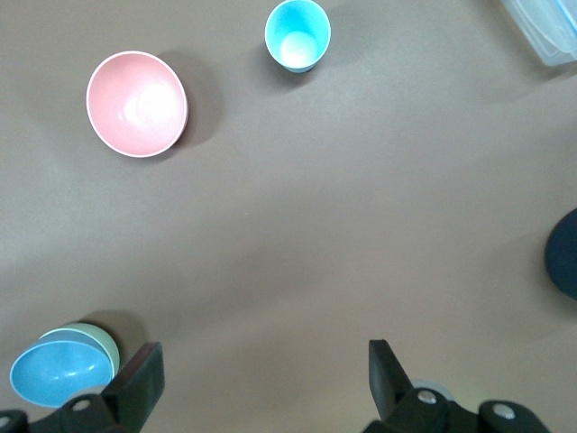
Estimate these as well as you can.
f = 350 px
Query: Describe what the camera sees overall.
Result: The view looks down on a plain grey-beige surface with several simple plastic-looking dishes spread around its edges, leaving the middle empty. Black gripper fingers reach in from the bottom, and one of them overlaps a pair of stacked dishes at the lower left. A clear container and a dark rounded object are partly cut off at the right.
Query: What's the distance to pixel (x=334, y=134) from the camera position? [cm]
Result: 50 cm
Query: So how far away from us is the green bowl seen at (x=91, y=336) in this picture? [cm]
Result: 53 cm
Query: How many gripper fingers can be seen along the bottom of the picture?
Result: Two gripper fingers can be seen.
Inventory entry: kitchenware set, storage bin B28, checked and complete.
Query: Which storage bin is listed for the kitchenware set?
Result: Bin B28
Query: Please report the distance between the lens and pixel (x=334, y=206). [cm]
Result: 52 cm
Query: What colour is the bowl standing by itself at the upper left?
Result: It is pink.
